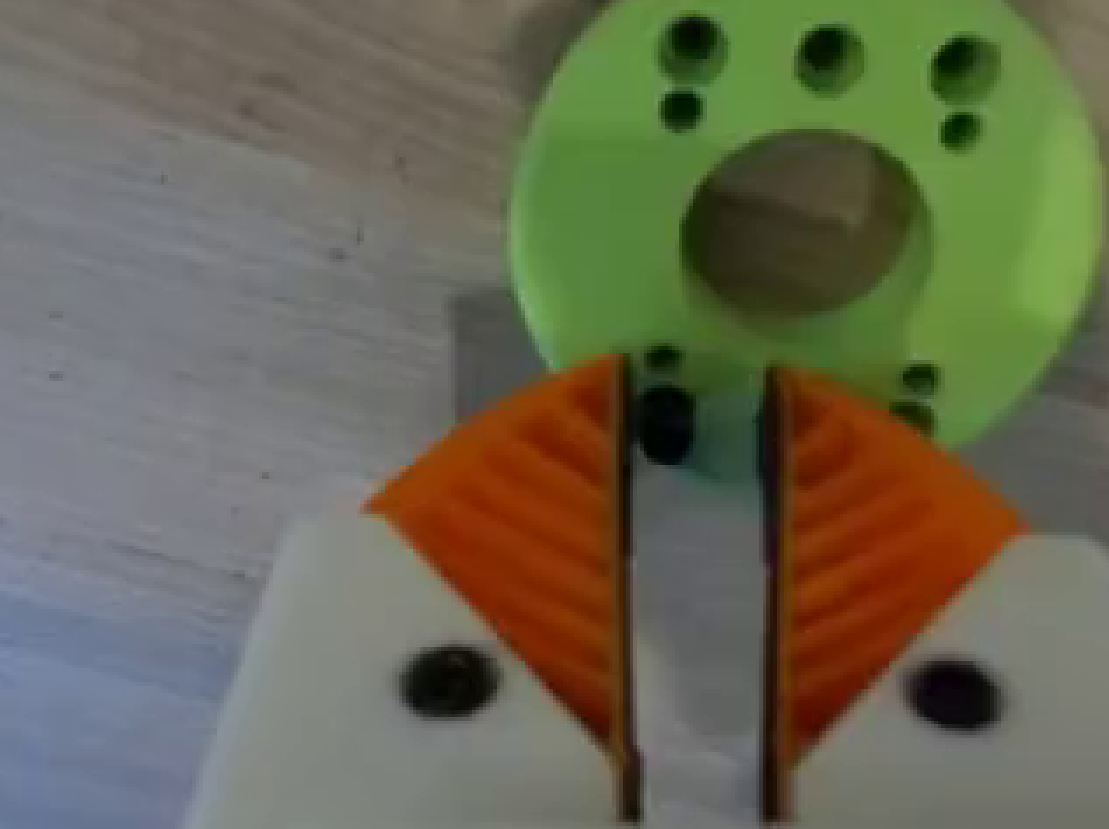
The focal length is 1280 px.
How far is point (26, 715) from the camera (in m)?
0.249
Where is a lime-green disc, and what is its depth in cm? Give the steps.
Position in the image: (1016, 194)
Opposite edges: (510, 239), (1095, 156)
Apparent size = √((1095 − 510)² + (239 − 156)²) = 591 px
Actual size ≈ 8.6 cm
Distance = focal length × actual size / apparent size = 1280 × 8.6 / 591 = 18.6 cm
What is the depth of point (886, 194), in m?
0.206
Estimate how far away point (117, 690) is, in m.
0.247
